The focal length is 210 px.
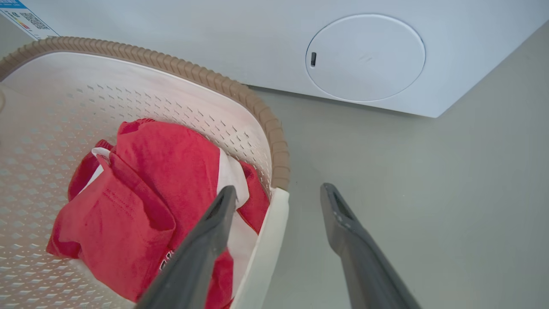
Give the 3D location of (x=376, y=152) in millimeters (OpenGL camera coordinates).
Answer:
(108, 21, -223)

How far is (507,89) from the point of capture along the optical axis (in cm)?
21.0

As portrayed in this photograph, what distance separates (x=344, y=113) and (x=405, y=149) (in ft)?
0.246

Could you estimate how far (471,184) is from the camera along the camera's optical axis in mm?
217

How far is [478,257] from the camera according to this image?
0.723ft

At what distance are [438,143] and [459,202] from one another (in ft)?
0.228

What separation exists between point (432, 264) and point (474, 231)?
6.0 centimetres

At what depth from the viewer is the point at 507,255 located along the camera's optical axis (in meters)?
0.215

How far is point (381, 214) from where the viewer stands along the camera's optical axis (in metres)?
0.213

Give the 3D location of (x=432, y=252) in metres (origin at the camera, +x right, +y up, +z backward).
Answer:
(0.173, -0.089, -0.227)

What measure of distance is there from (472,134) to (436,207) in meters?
0.085

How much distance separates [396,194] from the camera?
0.219 metres

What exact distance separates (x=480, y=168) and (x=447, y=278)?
122 mm

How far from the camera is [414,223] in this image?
0.220m

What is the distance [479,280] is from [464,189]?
0.101m

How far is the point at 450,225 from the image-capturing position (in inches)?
9.04

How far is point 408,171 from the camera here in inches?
8.75

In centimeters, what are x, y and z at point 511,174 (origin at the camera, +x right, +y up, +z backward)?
(24.9, -0.3, -21.1)
